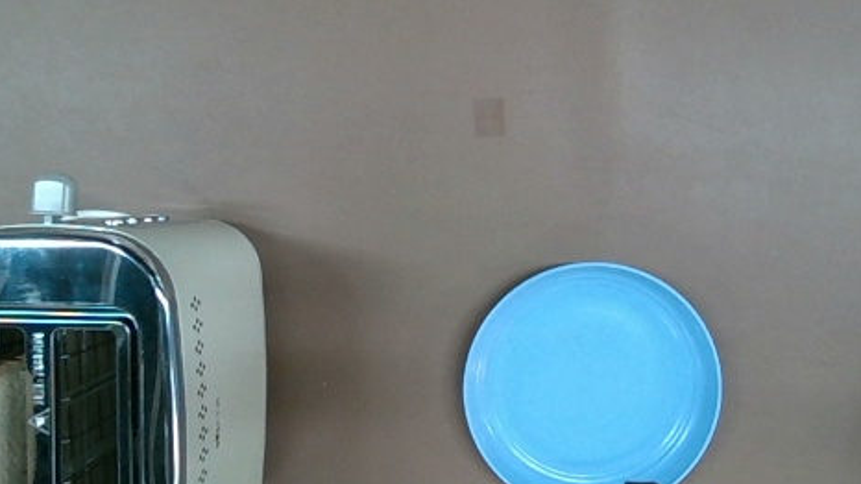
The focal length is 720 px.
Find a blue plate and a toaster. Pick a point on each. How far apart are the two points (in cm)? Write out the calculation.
Blue plate: at (592, 381), depth ~ 56.8 cm
Toaster: at (132, 313), depth ~ 39.4 cm
Offset across the image ~ 29.6 cm
Depth offset = 56.8 - 39.4 = 17.4 cm
Distance = sqrt(offset across the image**2 + depth offset**2) = sqrt(29.6**2 + 17.4**2) = 34.3 cm
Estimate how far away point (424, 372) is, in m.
0.578
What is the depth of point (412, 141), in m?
0.567
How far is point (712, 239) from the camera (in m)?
0.567
